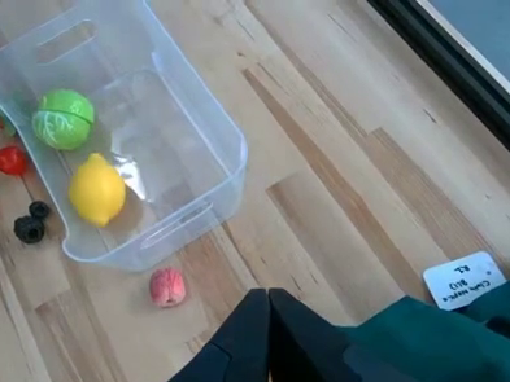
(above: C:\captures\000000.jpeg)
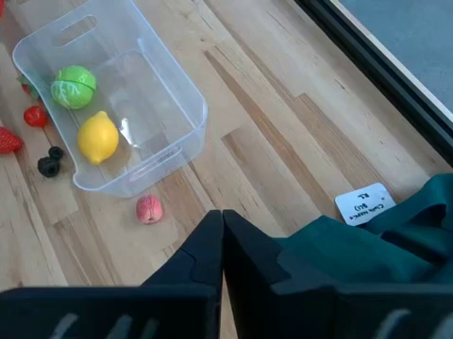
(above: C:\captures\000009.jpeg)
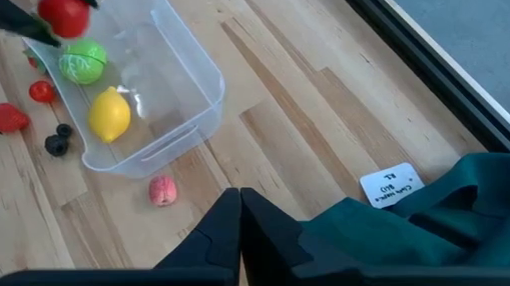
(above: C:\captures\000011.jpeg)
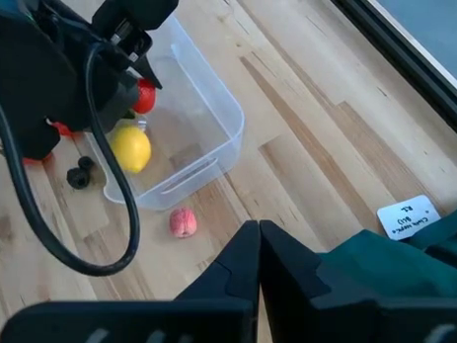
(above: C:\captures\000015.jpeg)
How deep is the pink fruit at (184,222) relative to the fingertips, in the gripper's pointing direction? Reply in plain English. In the gripper's forward direction, the gap from the tips to the pink fruit at (184,222) measures 7.8 inches.
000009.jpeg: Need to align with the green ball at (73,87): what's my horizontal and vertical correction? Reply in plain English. The alignment correction needed for the green ball at (73,87) in the end effector's frame is 6.0 inches to the left and 0.8 inches up.
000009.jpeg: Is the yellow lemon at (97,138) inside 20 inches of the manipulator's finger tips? Yep
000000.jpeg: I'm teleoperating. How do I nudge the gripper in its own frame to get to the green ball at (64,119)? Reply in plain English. The gripper-frame move from the fingertips to the green ball at (64,119) is 6.0 inches to the left, 0.8 inches up and 11.0 inches forward.
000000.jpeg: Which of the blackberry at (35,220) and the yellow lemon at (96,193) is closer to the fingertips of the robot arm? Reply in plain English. Between the blackberry at (35,220) and the yellow lemon at (96,193), my fingertips are closest to the yellow lemon.
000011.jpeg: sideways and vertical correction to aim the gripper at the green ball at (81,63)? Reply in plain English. In the wrist camera view, aligning the jaws with the green ball at (81,63) takes a move of 6.1 inches to the left and 0.6 inches up.
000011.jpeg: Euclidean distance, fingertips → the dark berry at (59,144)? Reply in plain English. The distance separating the dark berry at (59,144) from the fingertips is 12.1 inches.
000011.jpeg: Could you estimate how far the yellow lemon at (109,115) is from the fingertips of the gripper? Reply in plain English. Distance from the claw tips to the yellow lemon at (109,115) is estimated at 10.3 inches.
